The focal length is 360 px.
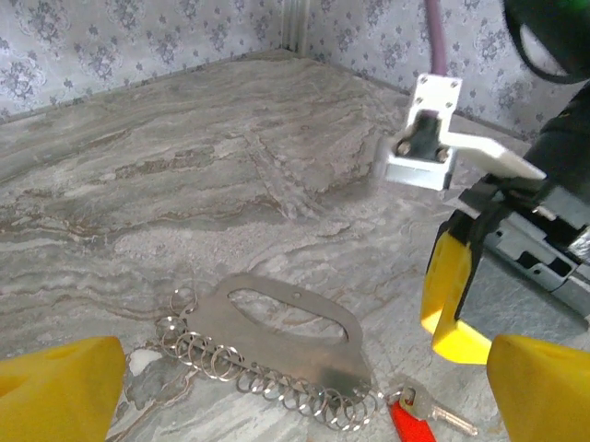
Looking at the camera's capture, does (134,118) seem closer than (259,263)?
No

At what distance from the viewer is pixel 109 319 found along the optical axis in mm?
276

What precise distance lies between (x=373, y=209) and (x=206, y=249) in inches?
7.27

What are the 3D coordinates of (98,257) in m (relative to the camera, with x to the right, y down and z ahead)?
(-0.179, 0.032, 0.319)

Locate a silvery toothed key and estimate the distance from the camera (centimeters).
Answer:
(449, 421), 24.2 centimeters

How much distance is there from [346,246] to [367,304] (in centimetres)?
6.8

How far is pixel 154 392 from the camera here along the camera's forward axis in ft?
0.79

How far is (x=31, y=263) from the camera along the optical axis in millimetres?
308

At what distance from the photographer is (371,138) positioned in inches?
20.32

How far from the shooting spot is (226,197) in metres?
0.39

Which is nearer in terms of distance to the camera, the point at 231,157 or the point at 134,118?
the point at 231,157

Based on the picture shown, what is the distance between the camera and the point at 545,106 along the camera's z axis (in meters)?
0.58

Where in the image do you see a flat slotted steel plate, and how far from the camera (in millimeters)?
[304,345], 274 millimeters

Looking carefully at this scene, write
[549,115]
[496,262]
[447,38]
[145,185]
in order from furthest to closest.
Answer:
[447,38], [549,115], [145,185], [496,262]

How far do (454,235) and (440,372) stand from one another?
0.375 feet

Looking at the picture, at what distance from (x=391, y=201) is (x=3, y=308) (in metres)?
0.37

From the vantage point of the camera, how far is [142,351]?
26.0 cm

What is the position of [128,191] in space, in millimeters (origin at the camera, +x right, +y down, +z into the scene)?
(-184, -33, 389)

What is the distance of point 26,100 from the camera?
50.2 centimetres

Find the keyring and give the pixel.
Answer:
(407, 426)
